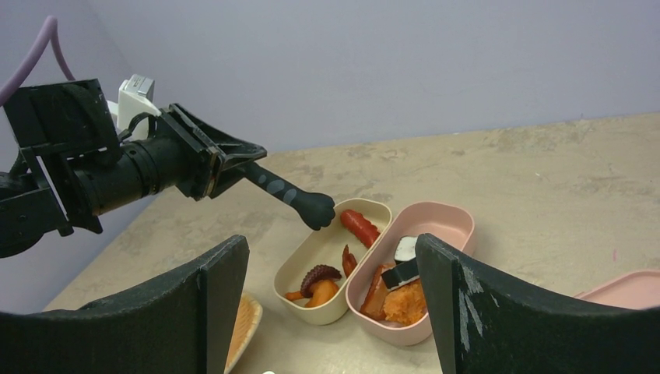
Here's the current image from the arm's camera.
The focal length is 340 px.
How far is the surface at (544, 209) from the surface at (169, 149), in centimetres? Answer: About 46 cm, straight-line.
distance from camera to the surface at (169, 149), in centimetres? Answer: Maybe 35 cm.
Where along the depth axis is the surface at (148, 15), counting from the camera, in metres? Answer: It's roughly 0.70 m from the lens.
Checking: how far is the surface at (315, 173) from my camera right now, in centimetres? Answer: 69 cm.
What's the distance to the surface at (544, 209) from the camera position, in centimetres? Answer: Close to 44 cm.
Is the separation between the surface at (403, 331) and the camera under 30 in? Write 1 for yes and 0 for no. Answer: 1
